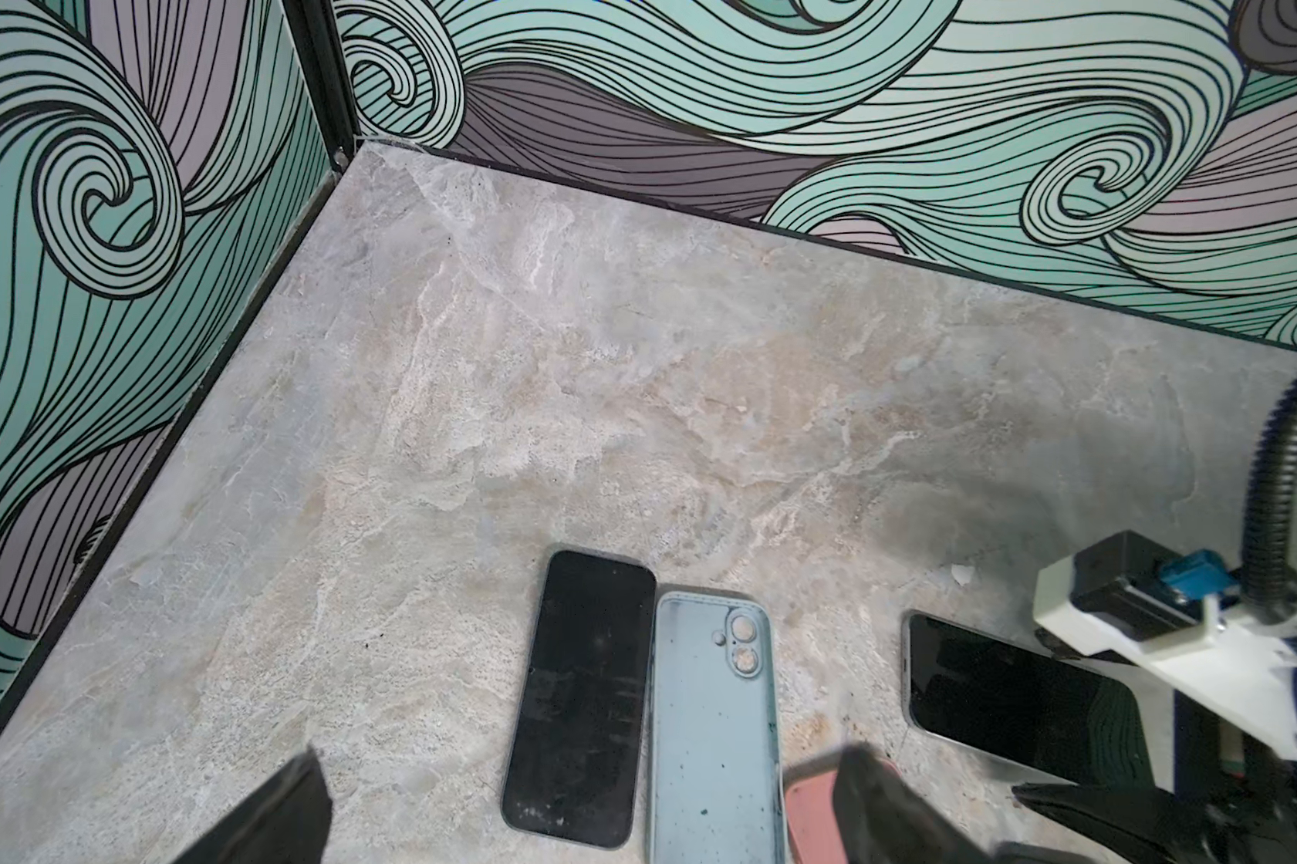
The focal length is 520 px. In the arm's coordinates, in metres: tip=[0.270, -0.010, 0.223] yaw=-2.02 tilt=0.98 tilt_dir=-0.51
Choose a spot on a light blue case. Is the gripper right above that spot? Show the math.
Light blue case: pixel (713, 747)
Going straight down, the gripper lands at: (536, 787)
Gap right in the image ≈ 0.102 m
Gap up in the image ≈ 0.018 m
Image right, in the arm's axes = (cos(yaw), sin(yaw)) = (cos(-2.02), sin(-2.02)) = (-0.434, -0.901)
Image up, in the arm's axes = (-sin(yaw), cos(yaw)) = (0.901, -0.434)
Move = gap right · image right + gap up · image up = 0.102 · (-0.434, -0.901) + 0.018 · (0.901, -0.434) = (-0.028, -0.100) m
Target = tip + move = (0.270, -0.010) + (-0.028, -0.100) = (0.242, -0.110) m
Distance to move = √((-0.028)² + (-0.100)²) = 0.104 m
Lined up (within 0.02 m)? 0.104 ≥ 0.02, so no
